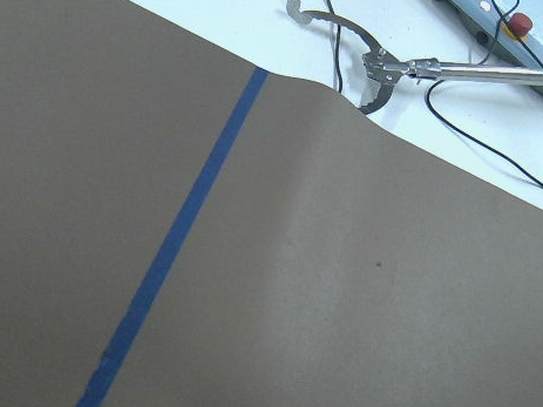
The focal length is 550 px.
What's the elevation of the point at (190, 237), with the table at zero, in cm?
It's 0.0 cm up.
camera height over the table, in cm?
It's 27.0 cm up.
